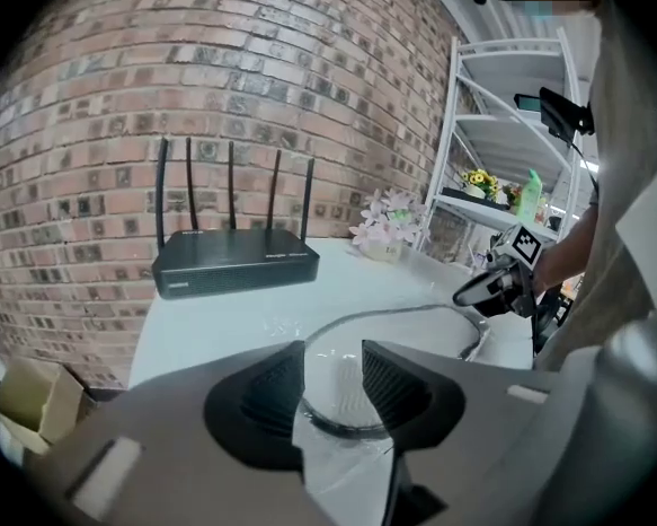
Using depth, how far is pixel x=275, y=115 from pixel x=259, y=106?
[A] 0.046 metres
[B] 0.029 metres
A

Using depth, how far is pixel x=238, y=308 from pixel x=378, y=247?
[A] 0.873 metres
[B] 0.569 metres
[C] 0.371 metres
C

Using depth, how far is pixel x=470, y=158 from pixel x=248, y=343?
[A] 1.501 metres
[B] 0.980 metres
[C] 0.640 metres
A

